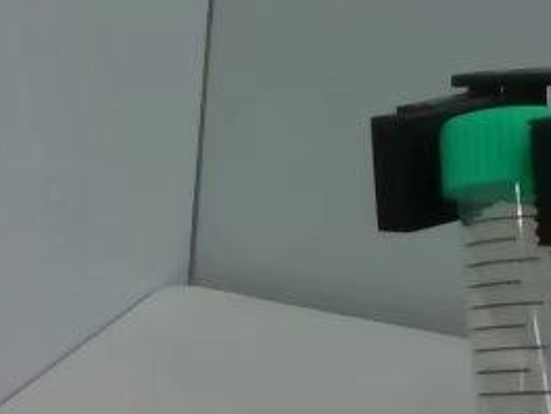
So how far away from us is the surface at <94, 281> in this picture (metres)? 0.742 m
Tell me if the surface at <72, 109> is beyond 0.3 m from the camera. yes
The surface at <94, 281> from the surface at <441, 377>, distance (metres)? 0.211 m
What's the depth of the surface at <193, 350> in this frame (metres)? 0.756 m
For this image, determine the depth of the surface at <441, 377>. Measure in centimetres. 75.8 cm
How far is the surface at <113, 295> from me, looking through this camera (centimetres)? 77.2 cm
